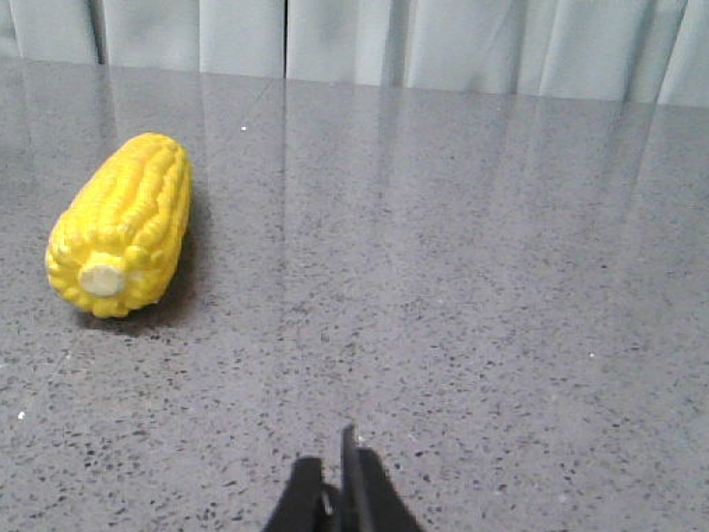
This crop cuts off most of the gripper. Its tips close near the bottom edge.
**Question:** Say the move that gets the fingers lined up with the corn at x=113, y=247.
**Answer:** left: 0.086 m, then up: 0.003 m

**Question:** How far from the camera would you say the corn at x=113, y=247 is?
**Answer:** 0.266 m

